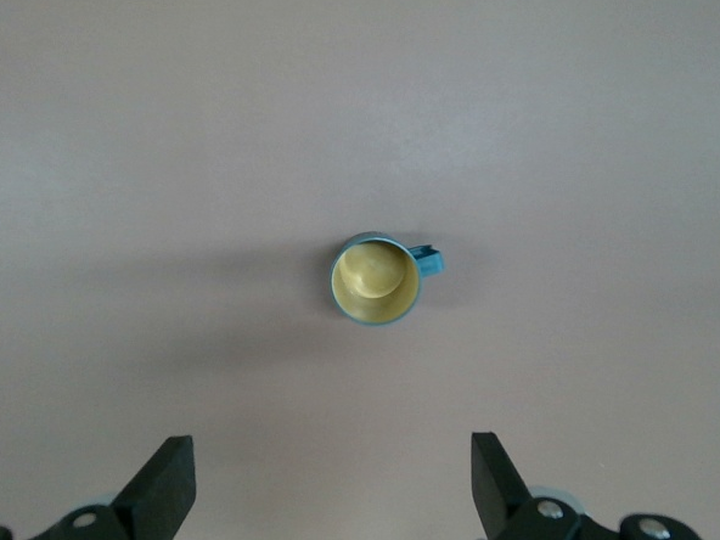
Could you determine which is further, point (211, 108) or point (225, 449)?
point (225, 449)

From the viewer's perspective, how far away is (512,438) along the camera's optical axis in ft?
1.814

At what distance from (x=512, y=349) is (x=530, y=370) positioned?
0.111 feet

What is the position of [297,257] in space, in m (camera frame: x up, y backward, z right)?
(0.014, -0.519, -0.069)

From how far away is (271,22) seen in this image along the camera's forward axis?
0.479 meters

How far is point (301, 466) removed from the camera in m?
0.560

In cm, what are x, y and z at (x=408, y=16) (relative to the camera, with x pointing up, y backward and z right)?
(25.9, -47.8, 4.9)

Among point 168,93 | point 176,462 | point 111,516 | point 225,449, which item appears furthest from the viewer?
point 225,449

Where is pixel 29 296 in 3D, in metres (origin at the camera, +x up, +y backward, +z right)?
(-0.029, -0.527, -0.371)

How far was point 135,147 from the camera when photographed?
19.69 inches

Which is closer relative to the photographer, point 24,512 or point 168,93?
point 168,93

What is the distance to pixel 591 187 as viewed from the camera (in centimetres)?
50.5

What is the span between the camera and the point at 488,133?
0.496m

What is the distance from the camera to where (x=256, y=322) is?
53.1 cm

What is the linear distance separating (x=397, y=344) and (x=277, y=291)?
0.147 metres

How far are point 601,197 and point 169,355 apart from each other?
1.681 feet

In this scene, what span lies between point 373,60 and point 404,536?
0.555 metres

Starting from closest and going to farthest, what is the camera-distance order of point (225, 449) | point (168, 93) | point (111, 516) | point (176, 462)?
1. point (111, 516)
2. point (176, 462)
3. point (168, 93)
4. point (225, 449)

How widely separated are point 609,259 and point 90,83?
1.932 feet

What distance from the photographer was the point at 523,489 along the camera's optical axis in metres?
0.114

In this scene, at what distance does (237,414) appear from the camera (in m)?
0.549

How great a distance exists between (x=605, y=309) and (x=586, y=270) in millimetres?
51

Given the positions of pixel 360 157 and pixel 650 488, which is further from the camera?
pixel 650 488
